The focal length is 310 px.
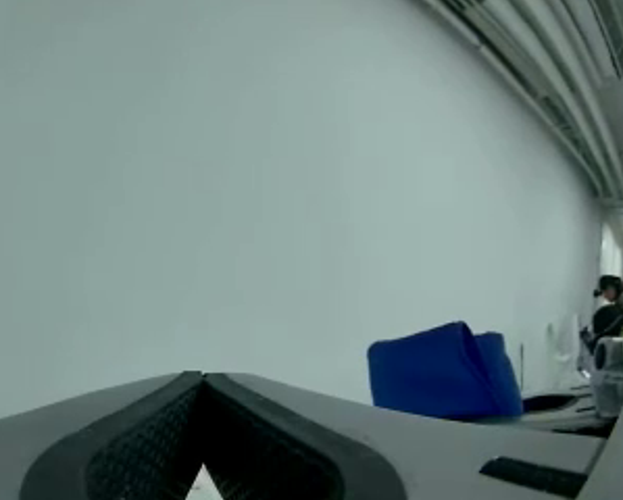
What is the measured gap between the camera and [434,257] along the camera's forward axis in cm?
166.0

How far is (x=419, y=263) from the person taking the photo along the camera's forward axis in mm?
1589

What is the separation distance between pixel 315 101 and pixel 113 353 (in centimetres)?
113.3

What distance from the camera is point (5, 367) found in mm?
593

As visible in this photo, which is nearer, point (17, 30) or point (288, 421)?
point (288, 421)

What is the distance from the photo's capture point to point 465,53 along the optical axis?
1.826 meters

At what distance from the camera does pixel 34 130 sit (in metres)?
0.592

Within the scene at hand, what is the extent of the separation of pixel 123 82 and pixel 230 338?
89.7 cm

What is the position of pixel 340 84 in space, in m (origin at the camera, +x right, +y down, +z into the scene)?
(0.149, -0.660, 1.225)

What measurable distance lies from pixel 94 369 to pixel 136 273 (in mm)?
328

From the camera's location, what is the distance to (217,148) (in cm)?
93.5

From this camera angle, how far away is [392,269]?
57.89 inches

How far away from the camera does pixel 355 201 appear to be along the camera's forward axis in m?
1.301

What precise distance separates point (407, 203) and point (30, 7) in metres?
1.648

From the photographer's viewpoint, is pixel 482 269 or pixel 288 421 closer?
pixel 288 421

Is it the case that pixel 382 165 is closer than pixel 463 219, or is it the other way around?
pixel 382 165

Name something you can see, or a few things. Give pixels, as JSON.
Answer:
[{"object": "blue cloth", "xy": [449, 371]}]

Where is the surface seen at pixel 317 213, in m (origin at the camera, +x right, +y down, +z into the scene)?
(0.025, -0.133, 1.191)
